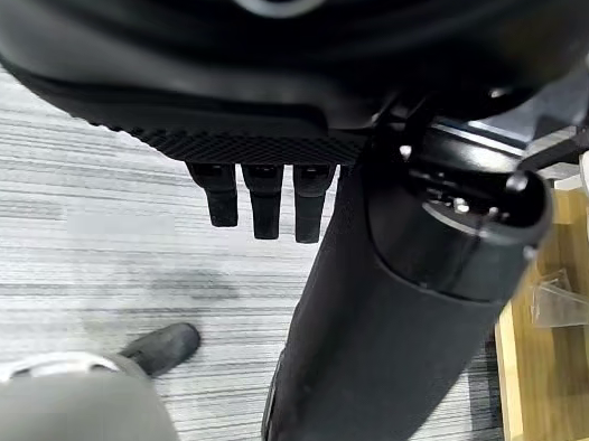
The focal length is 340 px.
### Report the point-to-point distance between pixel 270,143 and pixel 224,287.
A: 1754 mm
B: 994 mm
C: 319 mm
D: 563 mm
D: 563 mm

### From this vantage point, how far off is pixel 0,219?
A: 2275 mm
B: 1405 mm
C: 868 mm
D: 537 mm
D: 537 mm

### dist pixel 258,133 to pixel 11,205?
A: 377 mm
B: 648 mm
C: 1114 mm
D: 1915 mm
B: 648 mm

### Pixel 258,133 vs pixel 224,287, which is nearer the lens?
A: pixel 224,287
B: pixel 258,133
B: pixel 258,133

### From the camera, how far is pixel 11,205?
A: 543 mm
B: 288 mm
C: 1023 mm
A: 543 mm

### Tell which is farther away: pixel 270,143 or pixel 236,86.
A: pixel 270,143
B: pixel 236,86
A: pixel 270,143

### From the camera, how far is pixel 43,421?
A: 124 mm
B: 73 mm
A: 124 mm

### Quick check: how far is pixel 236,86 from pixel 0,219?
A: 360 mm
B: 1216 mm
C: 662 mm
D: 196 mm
C: 662 mm

